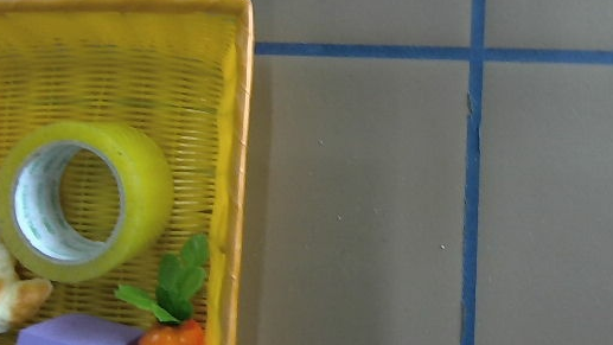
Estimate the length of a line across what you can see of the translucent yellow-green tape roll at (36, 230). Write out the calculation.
True size: about 10.4 cm
Opposite edges: (84, 122), (84, 279)
Size in pixels = 279 - 122 = 157 px
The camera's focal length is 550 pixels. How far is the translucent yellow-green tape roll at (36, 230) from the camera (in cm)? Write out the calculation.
Depth = focal length * true size / size in pixels = 550 * 10.4 / 157 = 36.4 cm
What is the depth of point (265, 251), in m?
0.410
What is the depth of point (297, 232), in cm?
40.8
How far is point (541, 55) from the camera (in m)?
0.401
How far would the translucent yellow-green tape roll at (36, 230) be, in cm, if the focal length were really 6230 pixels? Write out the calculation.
Depth = focal length * true size / size in pixels = 6230 * 10.4 / 157 = 412.7 cm
